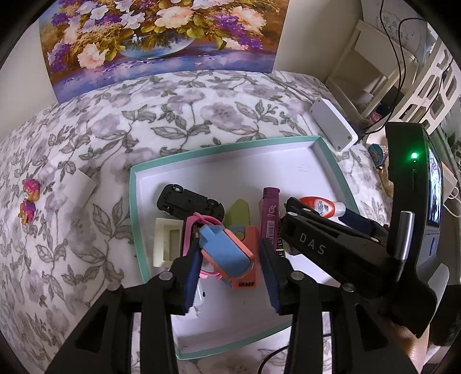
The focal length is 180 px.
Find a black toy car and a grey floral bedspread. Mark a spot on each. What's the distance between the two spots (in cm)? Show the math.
Black toy car: at (178, 201), depth ≈ 18.4 cm
Grey floral bedspread: at (255, 105), depth ≈ 29.5 cm
Difference across the image ≈ 20.3 cm
Depth difference = 29.5 − 18.4 = 11.1 cm
Distance = √(difference across the image² + depth difference²) = √(20.3² + 11.1²) = 23.1 cm
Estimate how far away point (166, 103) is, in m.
0.271
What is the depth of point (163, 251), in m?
0.159
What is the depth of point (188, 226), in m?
0.155
